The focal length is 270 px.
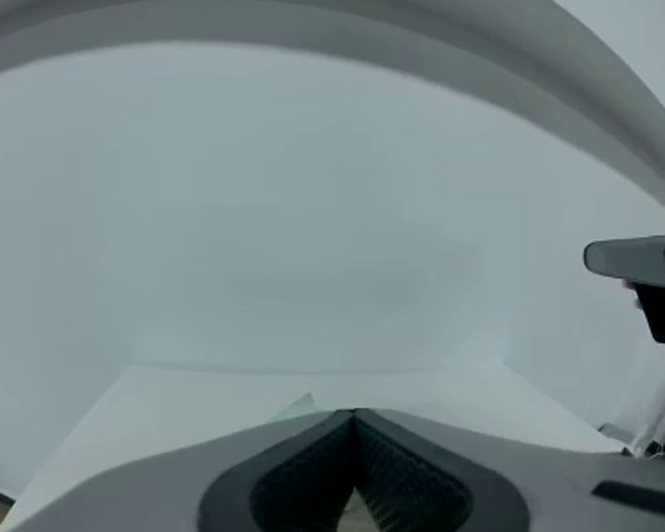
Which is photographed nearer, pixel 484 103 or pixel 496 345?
pixel 484 103

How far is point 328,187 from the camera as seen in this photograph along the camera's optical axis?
0.43 m

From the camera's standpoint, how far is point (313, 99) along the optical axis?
40.2 centimetres

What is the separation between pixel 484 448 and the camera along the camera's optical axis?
0.223ft

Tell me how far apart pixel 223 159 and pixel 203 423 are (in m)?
0.39

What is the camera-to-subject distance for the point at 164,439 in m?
0.28

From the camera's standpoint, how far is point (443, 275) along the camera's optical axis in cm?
48.8

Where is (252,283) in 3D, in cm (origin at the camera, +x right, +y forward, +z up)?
(-13.2, 44.0, -2.8)

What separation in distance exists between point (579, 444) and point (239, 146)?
2.363ft

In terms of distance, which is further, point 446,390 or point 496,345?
point 496,345

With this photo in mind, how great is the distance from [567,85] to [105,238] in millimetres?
1038

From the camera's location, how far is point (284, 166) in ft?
1.36

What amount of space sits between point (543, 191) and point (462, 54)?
1.101 ft

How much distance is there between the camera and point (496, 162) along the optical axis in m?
0.47

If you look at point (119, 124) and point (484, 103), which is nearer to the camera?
point (119, 124)

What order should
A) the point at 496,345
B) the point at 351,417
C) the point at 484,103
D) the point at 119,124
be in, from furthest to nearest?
the point at 496,345, the point at 484,103, the point at 119,124, the point at 351,417

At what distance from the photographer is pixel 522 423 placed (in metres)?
0.35

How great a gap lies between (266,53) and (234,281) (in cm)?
37.8

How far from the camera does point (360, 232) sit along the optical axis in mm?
451

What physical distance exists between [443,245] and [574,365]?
25.19 inches

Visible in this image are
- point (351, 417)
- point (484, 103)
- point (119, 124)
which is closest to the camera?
point (351, 417)

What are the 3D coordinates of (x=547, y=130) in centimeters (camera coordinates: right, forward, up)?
(47.5, 47.4, 31.3)

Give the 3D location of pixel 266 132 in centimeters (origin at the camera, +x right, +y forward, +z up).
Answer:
(-10.4, 40.1, 21.0)
